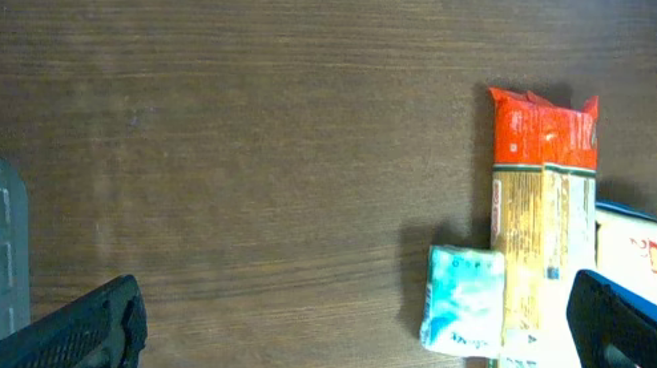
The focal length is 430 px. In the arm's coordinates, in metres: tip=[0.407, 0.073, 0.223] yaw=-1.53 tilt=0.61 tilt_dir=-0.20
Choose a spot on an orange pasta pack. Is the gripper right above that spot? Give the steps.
Orange pasta pack: at (545, 137)
Where the gripper would land: (307, 229)
Error right in the image ≈ 0.179 m
Error up in the image ≈ 0.071 m
Image right, in the arm's axes = (cos(yaw), sin(yaw)) = (cos(-1.53), sin(-1.53)) = (0.041, -0.999)
Image up, in the arm's axes = (-sin(yaw), cos(yaw)) = (0.999, 0.041)
Move = error right × image right + error up × image up = 0.179 × (0.041, -0.999) + 0.071 × (0.999, 0.041) = (0.078, -0.176) m
New position = tip + move = (0.407, 0.073) + (0.078, -0.176) = (0.485, -0.103) m
Distance to move = √(0.078² + (-0.176)²) = 0.193 m
Lined up (within 0.02 m)? 0.193 ≥ 0.02, so no
